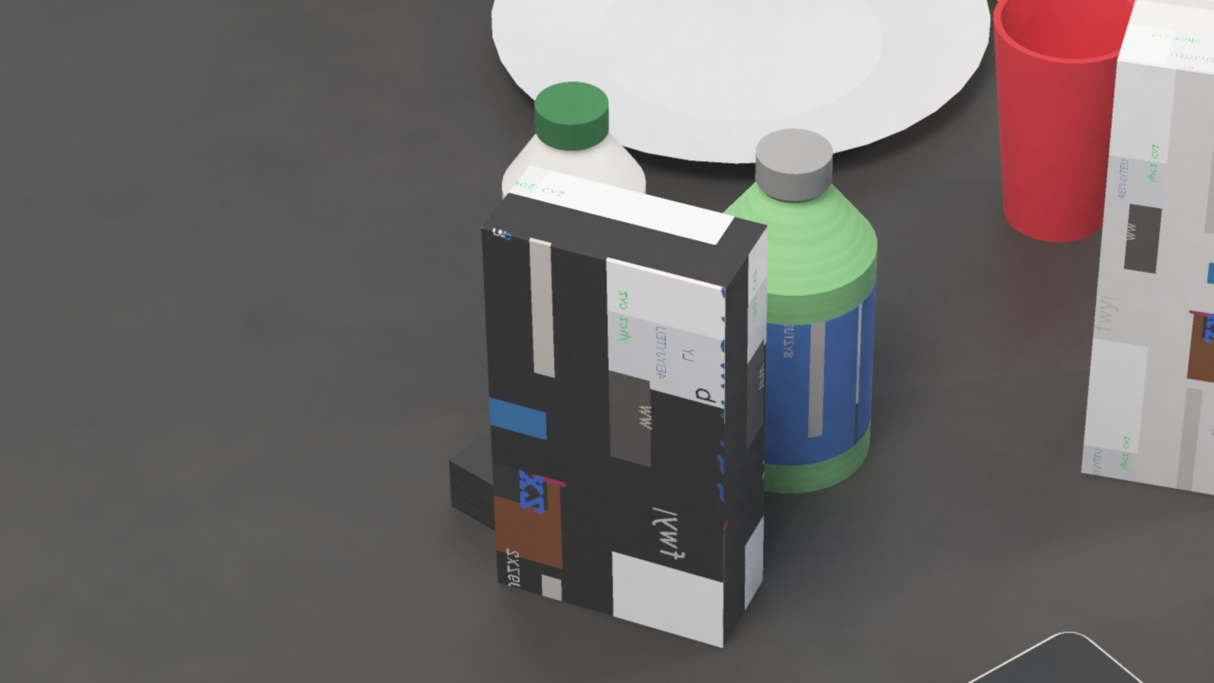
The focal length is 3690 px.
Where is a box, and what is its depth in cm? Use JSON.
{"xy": [627, 401], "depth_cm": 137.4}
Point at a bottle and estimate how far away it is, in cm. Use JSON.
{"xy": [812, 314], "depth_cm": 144.5}
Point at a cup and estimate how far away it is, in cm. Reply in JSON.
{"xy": [1056, 111], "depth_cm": 157.7}
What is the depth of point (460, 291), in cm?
160.9
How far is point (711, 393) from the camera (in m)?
1.35
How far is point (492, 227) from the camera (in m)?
1.35
